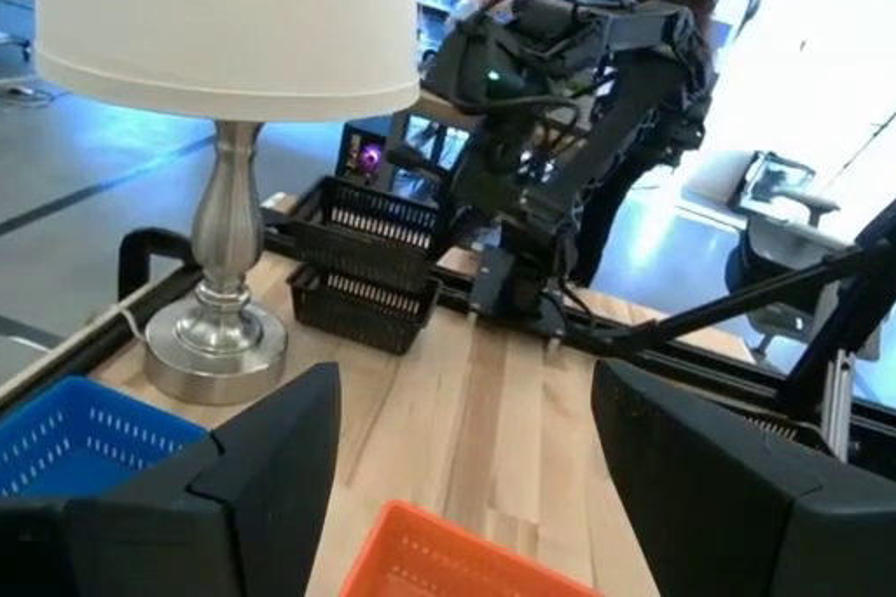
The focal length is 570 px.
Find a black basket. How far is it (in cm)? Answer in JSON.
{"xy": [371, 315], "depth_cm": 60.6}
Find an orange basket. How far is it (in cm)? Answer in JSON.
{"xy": [427, 559], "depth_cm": 37.2}
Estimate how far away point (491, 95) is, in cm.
48.0
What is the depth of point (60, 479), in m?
0.38
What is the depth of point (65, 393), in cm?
39.1
